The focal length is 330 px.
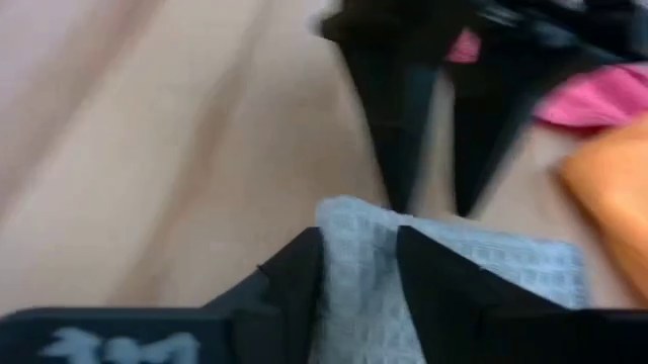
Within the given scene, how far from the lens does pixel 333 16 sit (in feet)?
0.392

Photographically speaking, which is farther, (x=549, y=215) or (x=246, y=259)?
(x=549, y=215)

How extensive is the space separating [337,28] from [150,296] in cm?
11.2

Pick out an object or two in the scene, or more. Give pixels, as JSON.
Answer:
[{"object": "grey cloth", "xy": [527, 262]}]

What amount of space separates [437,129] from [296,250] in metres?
0.134

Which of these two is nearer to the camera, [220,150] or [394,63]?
[394,63]

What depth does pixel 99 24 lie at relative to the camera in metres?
0.138

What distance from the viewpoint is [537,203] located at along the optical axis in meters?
0.192

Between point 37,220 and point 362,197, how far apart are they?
4.51 inches

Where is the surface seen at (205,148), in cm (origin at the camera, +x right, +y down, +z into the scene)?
(-4.7, -1.4, 13.0)

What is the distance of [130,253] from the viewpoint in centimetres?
10.3

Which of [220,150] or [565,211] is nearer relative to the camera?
[220,150]

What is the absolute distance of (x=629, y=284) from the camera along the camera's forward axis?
0.617 ft

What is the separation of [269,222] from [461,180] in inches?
3.32

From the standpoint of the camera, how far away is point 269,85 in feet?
0.516

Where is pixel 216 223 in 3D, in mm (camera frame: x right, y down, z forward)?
(-39, 14, 117)

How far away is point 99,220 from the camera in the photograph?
0.341 feet

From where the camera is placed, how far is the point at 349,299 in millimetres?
98
